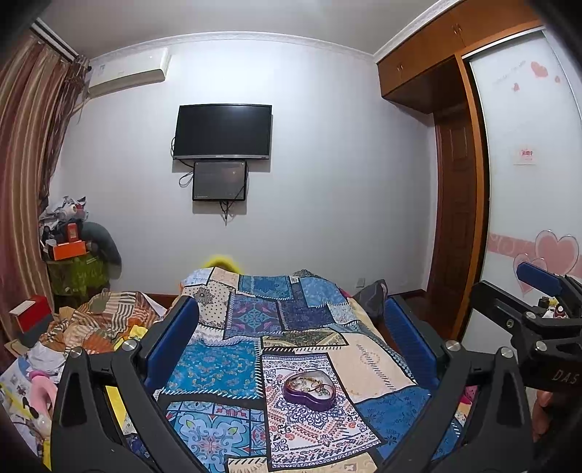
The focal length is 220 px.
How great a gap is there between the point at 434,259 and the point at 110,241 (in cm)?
301.0

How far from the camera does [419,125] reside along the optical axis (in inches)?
74.97

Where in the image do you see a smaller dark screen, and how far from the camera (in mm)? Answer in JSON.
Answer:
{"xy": [220, 181], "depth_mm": 1526}

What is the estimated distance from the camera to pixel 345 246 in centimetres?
189.8

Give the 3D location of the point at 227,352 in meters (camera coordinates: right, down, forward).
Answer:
(-0.176, 0.324, 0.537)

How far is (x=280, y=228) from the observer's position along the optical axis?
5.745ft

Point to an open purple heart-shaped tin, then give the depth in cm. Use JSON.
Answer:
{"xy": [309, 390], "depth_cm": 35.6}

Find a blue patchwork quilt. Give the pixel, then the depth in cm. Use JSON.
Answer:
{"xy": [218, 367], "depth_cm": 43.6}

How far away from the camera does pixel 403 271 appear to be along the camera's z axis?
2098 mm

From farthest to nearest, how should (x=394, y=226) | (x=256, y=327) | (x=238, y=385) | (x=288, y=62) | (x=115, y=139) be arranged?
(x=394, y=226), (x=288, y=62), (x=115, y=139), (x=256, y=327), (x=238, y=385)

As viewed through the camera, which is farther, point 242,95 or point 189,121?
point 242,95

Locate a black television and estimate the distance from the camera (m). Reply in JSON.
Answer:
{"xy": [223, 131], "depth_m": 1.475}

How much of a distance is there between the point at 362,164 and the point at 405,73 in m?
0.96

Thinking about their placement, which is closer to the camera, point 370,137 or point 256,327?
point 256,327

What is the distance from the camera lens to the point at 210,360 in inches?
17.94

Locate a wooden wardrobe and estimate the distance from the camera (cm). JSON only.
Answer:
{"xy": [454, 203], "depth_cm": 171.5}

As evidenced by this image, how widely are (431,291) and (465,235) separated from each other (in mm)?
735

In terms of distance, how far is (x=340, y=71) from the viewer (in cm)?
165.3

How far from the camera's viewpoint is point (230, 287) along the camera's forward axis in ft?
3.06

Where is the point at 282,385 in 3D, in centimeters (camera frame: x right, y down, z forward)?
(-1.9, 31.9, 39.5)

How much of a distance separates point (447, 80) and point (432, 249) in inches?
66.16

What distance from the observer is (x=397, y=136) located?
186.1cm

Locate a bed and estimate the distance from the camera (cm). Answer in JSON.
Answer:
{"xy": [371, 364], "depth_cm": 47.3}
